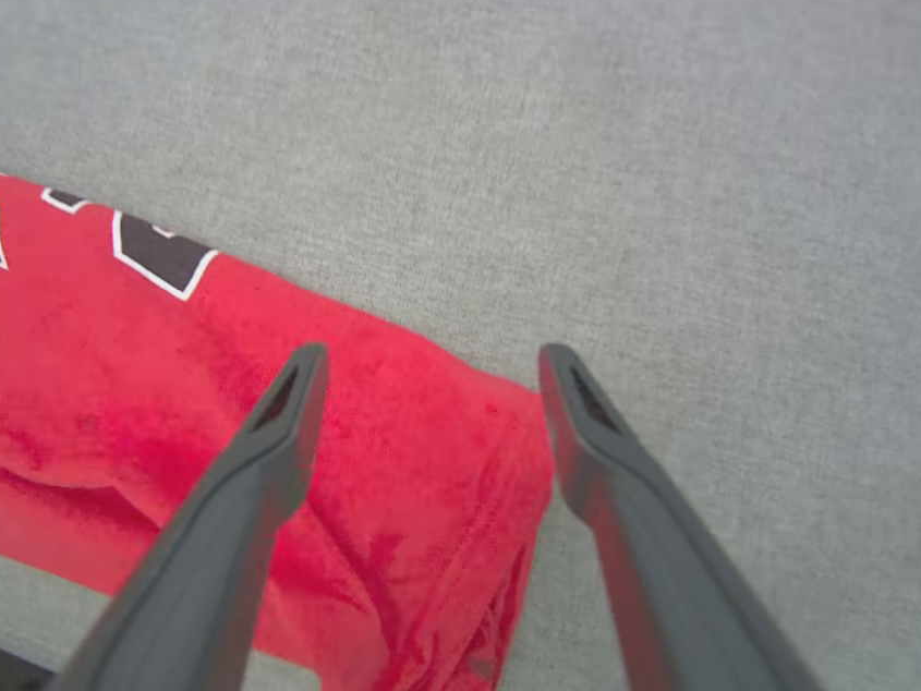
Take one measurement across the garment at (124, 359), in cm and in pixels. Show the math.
True size ~ 13.5 cm
Edge pixels: (38, 566), (177, 235)
Apparent size = sqrt((177 - 38)**2 + (566 - 235)**2) = 359 px
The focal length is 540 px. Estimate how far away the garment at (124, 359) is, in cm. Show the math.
Depth = focal length * true size / apparent size = 540 * 13.5 / 359 = 20.3 cm
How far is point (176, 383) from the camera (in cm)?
19.4
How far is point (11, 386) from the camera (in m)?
0.202
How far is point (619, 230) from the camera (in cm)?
21.2
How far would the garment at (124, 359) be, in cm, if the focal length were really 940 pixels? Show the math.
Depth = focal length * true size / apparent size = 940 * 13.5 / 359 = 35.3 cm
